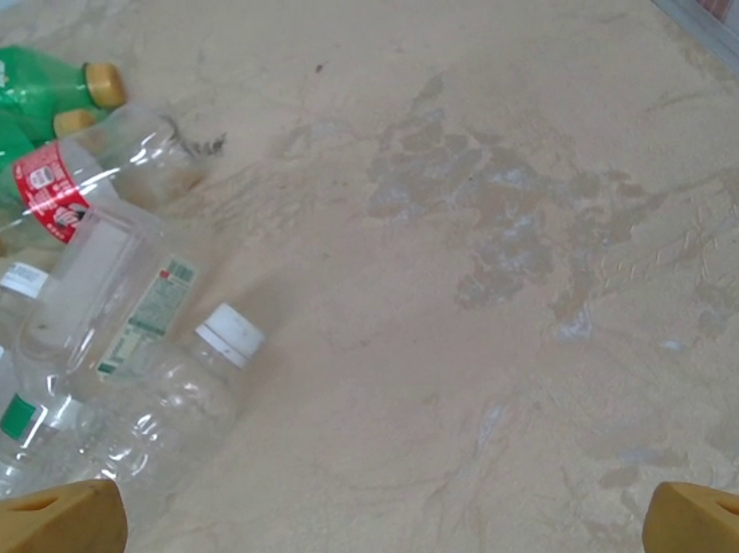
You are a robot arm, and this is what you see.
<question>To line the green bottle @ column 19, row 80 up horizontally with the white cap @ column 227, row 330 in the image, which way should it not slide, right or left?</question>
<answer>Left.</answer>
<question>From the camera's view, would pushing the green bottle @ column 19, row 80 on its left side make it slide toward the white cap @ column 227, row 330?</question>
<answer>Yes.</answer>
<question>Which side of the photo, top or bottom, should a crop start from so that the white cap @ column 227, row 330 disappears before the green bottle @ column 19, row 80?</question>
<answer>Bottom.</answer>
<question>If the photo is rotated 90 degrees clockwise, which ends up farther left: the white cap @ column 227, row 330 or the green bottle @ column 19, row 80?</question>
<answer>The white cap.</answer>
